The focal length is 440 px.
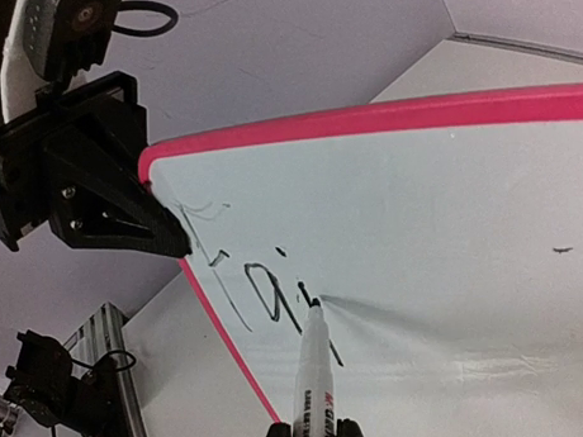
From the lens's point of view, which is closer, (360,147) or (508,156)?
(508,156)

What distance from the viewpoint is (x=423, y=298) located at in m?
0.115

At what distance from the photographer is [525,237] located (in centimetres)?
8.5

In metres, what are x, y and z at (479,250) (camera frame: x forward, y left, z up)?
(0.095, -0.044, -0.007)

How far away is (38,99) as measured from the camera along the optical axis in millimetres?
188

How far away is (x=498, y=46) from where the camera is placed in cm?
59.6

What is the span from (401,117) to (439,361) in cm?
7.9

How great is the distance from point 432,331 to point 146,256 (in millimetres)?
580

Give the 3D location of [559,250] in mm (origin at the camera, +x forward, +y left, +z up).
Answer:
(82, -57, -7)

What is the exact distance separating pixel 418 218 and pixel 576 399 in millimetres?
72

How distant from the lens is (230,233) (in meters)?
0.160

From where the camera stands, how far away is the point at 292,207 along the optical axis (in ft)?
0.426

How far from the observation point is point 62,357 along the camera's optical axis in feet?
1.440

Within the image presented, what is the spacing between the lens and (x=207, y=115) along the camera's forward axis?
1.929 ft

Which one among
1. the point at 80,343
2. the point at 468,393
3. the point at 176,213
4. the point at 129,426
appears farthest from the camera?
the point at 80,343

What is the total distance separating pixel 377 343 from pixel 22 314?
0.640 metres

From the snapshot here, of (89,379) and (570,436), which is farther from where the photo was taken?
(89,379)
